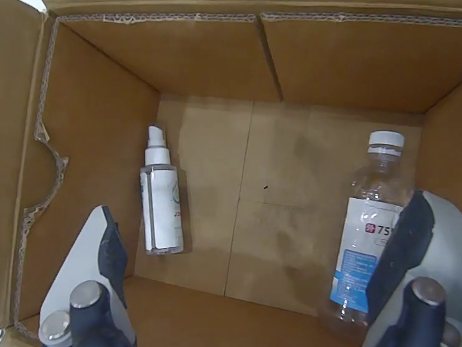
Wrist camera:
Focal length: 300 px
(1) What width must the gripper clear to close on the small spray bottle (meters)?
Solution: 0.039 metres
(2) How long would the small spray bottle be if I held it up to a ruler (meters)?
Solution: 0.139 metres
